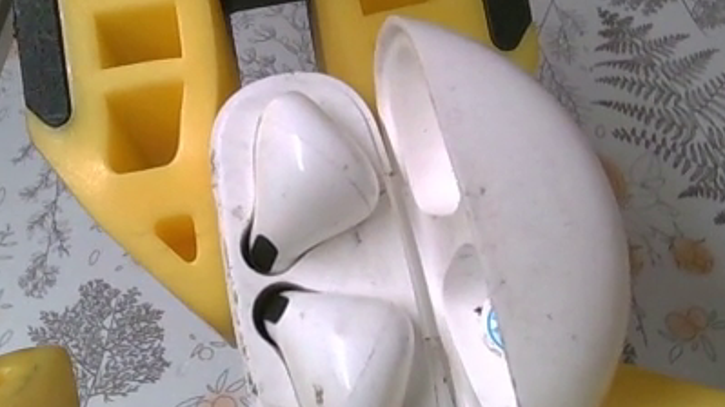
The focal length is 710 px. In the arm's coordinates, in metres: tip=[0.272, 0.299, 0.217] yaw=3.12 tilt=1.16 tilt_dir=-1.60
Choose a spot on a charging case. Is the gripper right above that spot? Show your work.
Charging case: at (558, 237)
Spot straight below the gripper: (283, 378)
Offset right in the picture ≈ 0.023 m
Offset up in the picture ≈ -0.003 m
Picture right, in the arm's axes = (cos(yaw), sin(yaw)) = (cos(3.12), sin(3.12)) = (-1.000, 0.022)
Picture up, in the arm's axes = (-sin(yaw), cos(yaw)) = (-0.022, -1.000)
Move = offset right × picture right + offset up × picture up = 0.023 × (-1.000, 0.022) + (-0.003) × (-0.022, -1.000) = (-0.023, 0.004) m
Goal = tip + move = (0.272, 0.299) + (-0.023, 0.004) = (0.249, 0.303) m
Distance to move = √((-0.023)² + 0.004²) = 0.023 m
Lined up (within 0.02 m)? 0.023 ≥ 0.02, so no
